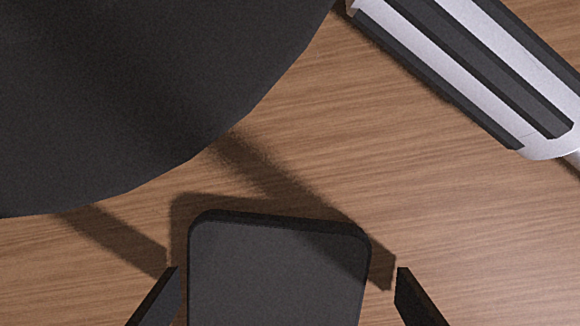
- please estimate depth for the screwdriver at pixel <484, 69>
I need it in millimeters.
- 69mm
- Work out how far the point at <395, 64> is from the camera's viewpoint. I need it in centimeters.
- 9.2cm
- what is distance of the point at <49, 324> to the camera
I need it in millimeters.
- 123mm
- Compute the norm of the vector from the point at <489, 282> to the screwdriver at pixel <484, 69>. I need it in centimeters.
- 9.0cm
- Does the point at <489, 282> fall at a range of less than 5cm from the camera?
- No
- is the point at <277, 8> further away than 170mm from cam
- No
